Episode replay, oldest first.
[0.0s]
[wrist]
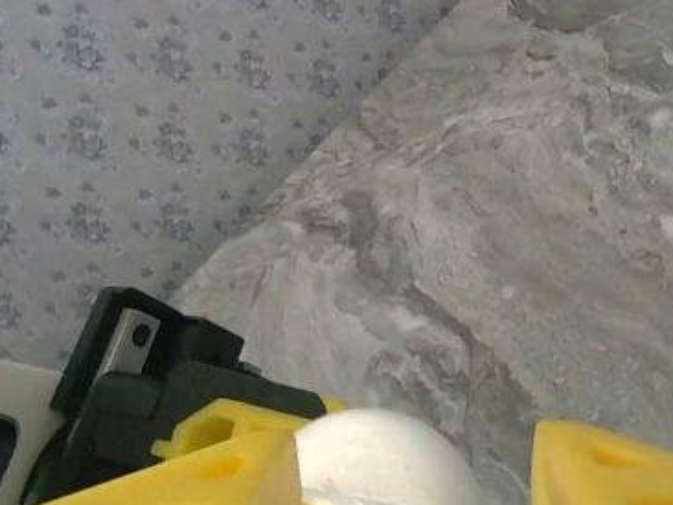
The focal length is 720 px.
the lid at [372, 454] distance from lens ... 0.12 m
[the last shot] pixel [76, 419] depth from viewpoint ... 0.18 m
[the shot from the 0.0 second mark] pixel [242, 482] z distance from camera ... 0.08 m
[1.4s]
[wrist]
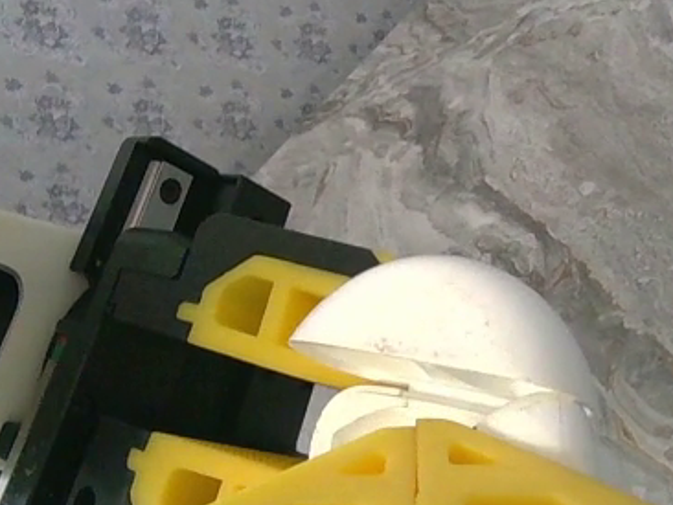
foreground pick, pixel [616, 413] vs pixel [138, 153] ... Pixel [138, 153]
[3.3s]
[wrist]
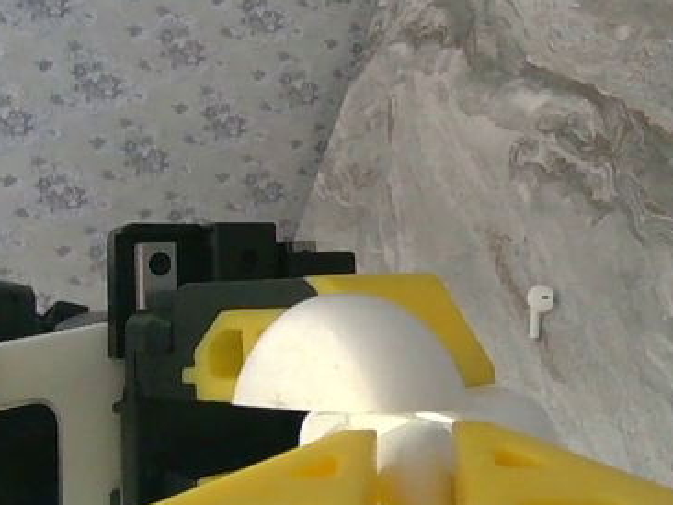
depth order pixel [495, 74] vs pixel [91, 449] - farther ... Pixel [495, 74]
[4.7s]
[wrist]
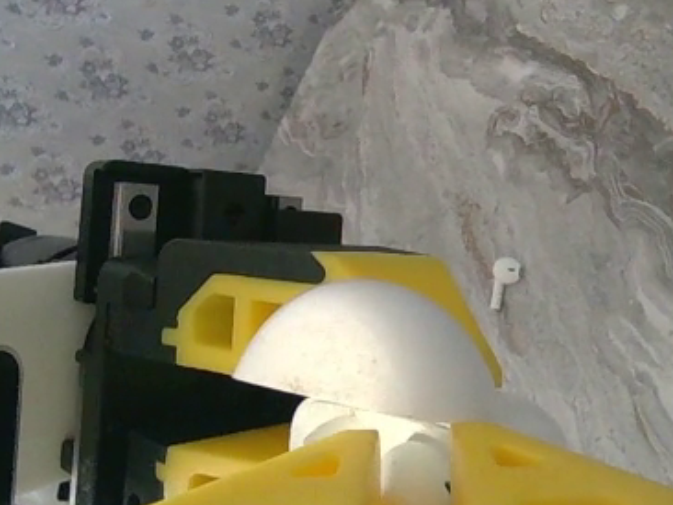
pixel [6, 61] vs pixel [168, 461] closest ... Pixel [168, 461]
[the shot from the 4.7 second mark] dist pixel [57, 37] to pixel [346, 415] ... 0.66 m
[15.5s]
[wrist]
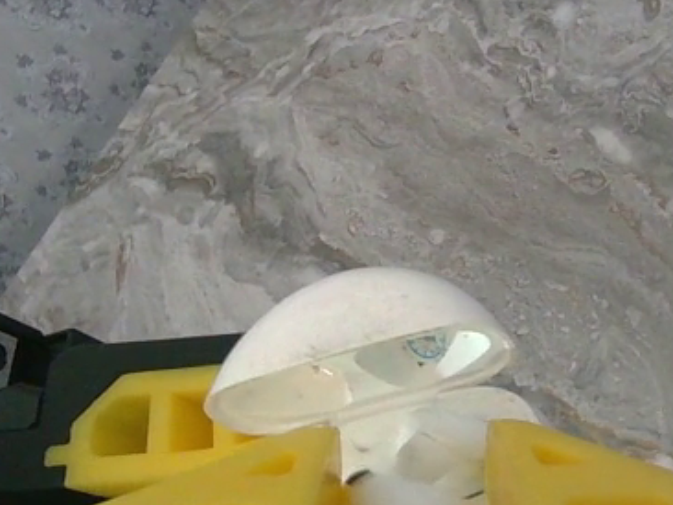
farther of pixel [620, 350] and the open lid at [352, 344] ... Pixel [620, 350]
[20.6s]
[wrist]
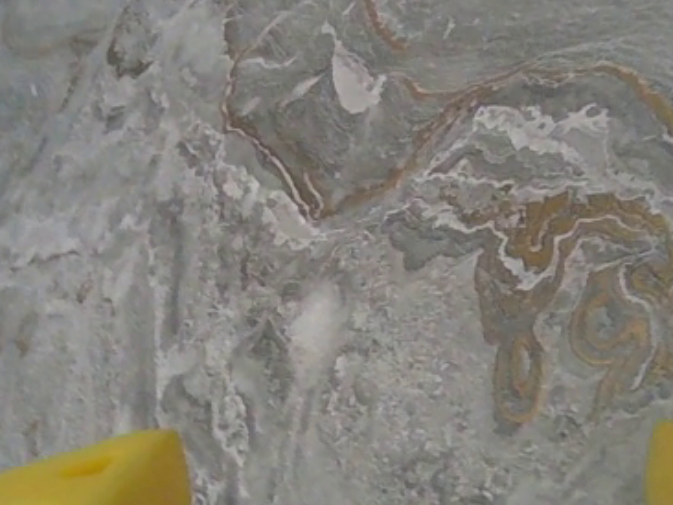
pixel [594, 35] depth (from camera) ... 0.15 m
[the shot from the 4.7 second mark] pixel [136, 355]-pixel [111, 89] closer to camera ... Pixel [136, 355]
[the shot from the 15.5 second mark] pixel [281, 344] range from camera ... 0.11 m
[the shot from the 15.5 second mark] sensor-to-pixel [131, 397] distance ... 0.14 m
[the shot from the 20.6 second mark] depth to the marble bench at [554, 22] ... 0.16 m
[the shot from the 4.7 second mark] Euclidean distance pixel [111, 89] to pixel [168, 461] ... 0.62 m
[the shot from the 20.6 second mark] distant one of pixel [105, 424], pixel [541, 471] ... Pixel [105, 424]
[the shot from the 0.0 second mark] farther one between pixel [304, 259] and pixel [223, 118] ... Pixel [223, 118]
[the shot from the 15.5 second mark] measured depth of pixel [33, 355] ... 0.17 m
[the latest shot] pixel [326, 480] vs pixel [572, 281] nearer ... Pixel [572, 281]
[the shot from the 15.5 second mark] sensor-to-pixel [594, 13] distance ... 0.44 m
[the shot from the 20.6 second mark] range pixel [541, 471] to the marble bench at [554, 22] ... 0.10 m
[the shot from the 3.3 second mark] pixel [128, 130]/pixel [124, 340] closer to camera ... Pixel [124, 340]
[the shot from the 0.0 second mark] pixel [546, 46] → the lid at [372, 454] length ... 0.60 m
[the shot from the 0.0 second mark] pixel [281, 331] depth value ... 0.60 m
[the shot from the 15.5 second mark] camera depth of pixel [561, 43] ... 0.44 m
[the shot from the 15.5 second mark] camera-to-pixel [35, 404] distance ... 0.14 m
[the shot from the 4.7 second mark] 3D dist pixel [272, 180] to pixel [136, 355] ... 0.56 m
